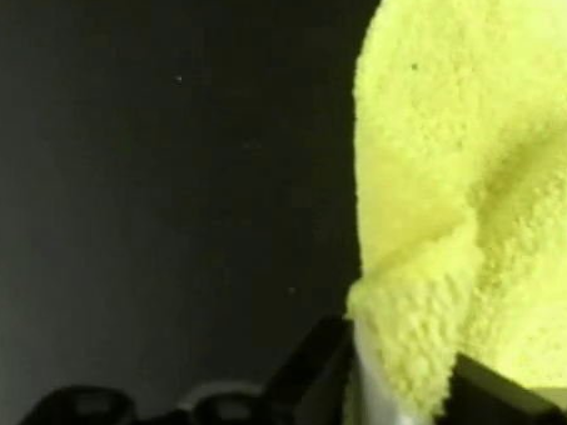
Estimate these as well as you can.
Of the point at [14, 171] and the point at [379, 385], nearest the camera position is the point at [379, 385].
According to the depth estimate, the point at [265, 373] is 25.6 centimetres from the camera.
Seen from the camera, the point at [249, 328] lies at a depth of 25.5 centimetres.
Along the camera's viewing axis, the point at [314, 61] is 24.9 centimetres out.
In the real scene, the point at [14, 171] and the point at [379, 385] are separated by 14.6 centimetres, point to point.
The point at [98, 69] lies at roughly 25.0 centimetres from the camera.
